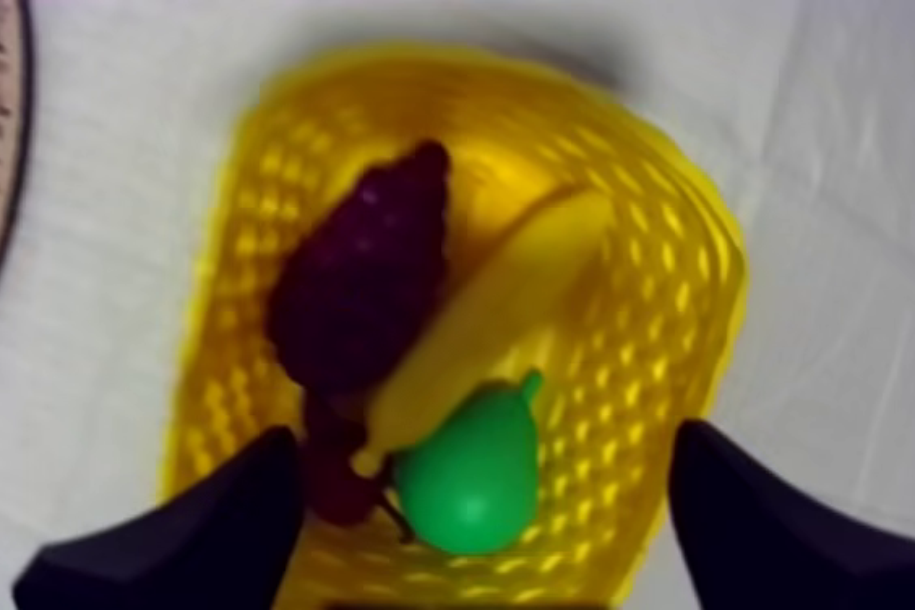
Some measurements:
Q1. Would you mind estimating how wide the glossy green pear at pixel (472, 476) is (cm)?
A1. 6.1 cm.

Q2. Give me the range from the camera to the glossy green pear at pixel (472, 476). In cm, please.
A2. 25.2 cm.

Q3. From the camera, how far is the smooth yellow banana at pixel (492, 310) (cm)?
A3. 26.3 cm.

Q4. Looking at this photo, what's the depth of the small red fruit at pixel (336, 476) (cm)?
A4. 24.9 cm.

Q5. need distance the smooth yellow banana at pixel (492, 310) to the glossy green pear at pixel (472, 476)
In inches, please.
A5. 2.7 in.

